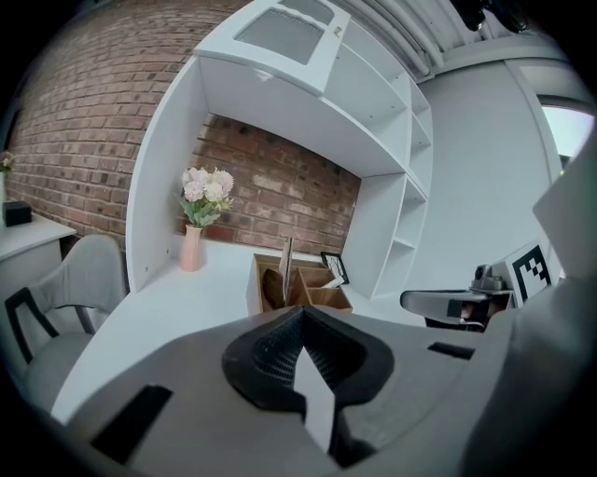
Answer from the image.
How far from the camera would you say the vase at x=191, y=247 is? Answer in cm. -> About 34.0 cm from the camera.
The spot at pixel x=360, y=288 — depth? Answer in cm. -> The camera is 54.2 cm from the spot at pixel x=360, y=288.
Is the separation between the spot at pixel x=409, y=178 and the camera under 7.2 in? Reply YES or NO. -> NO
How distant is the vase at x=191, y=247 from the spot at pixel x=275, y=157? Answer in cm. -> 45.4 cm or so.
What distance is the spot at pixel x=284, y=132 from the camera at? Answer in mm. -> Somewhere near 428 mm.
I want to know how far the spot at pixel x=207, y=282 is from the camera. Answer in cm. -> The spot at pixel x=207, y=282 sits about 33.0 cm away.
